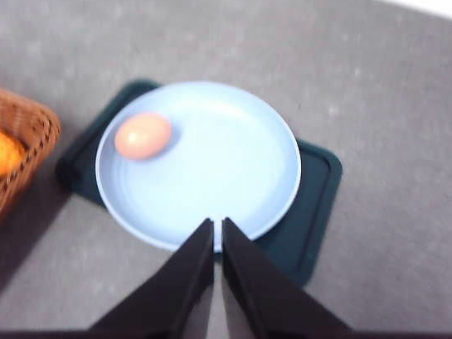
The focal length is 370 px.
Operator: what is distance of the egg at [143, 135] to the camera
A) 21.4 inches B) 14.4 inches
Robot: B
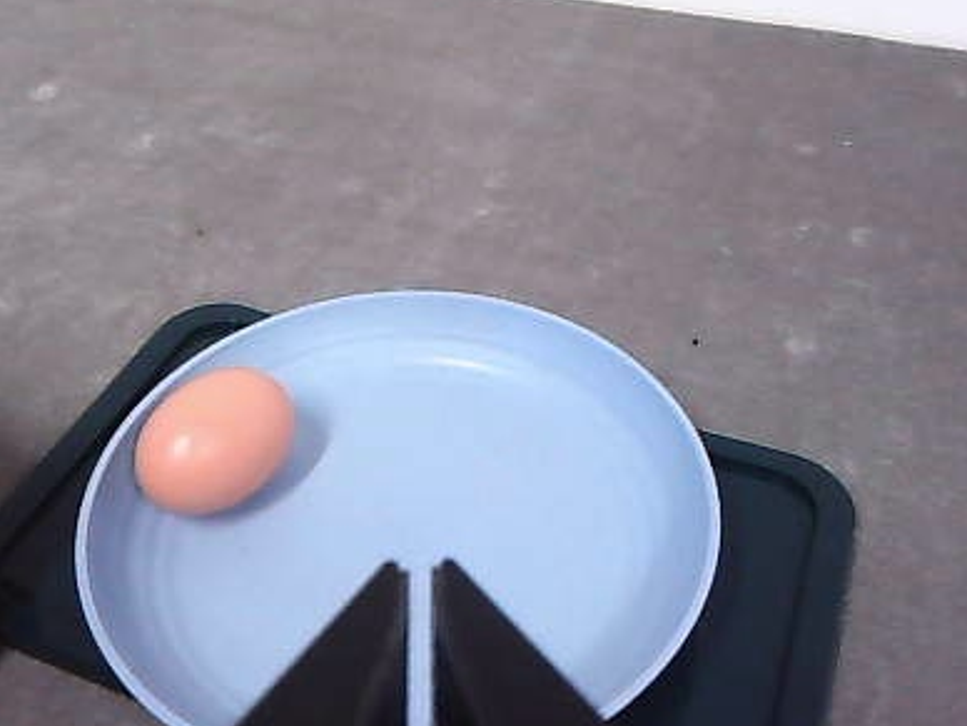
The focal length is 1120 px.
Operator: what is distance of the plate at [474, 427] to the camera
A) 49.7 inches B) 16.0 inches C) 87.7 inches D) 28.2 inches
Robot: B
